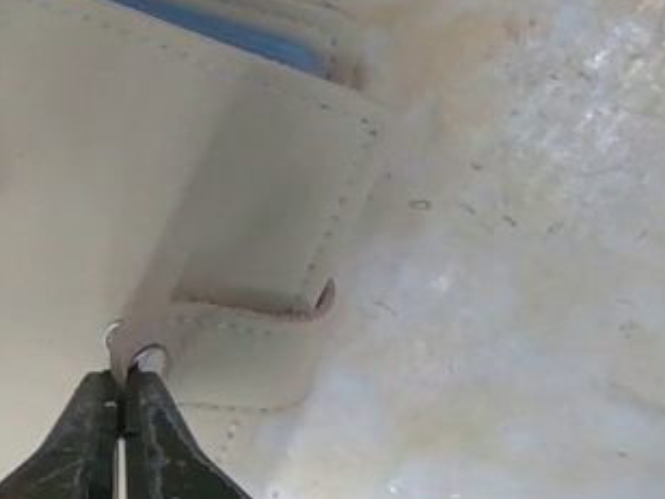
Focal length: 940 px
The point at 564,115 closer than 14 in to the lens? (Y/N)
Y
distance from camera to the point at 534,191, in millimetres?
158 mm
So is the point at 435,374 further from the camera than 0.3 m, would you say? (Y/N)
N
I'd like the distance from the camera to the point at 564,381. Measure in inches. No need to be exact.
7 in
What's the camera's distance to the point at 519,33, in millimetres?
147 mm
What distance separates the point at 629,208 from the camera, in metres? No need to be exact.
0.16 m
